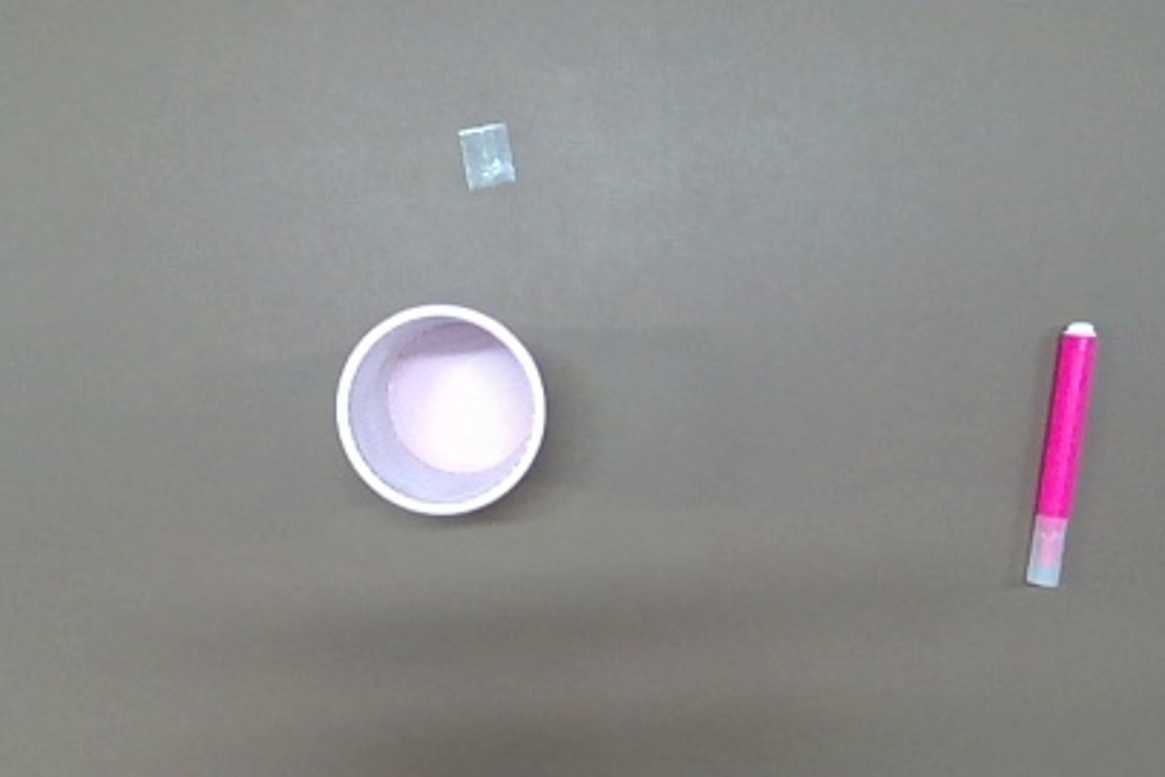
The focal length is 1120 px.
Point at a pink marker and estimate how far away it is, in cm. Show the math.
Position in the image: (1068, 401)
Edge pixels: (1044, 586), (1081, 324)
Size in pixels = √((1081 - 1044)² + (586 - 324)²) = 265 px
Actual size ≈ 13.3 cm
Distance = focal length · actual size / size in pixels = 1120 · 13.3 / 265 = 56.2 cm
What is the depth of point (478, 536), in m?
0.580
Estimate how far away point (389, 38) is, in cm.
54.5
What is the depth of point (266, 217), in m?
0.561
